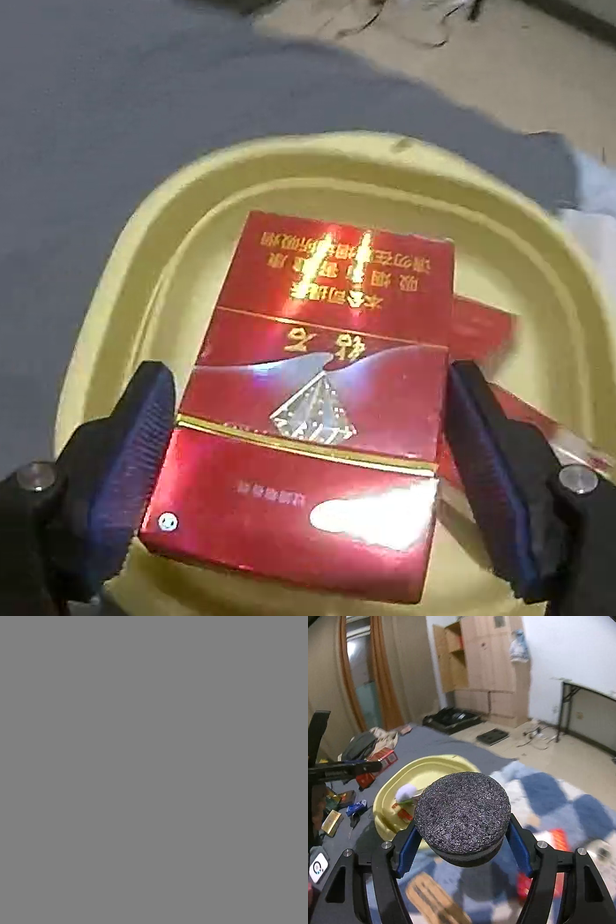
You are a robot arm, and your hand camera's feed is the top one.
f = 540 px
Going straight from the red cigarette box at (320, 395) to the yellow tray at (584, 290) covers 216 millimeters.
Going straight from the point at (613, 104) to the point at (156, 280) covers 1606 millimeters.
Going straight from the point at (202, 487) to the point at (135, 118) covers 271 millimeters.
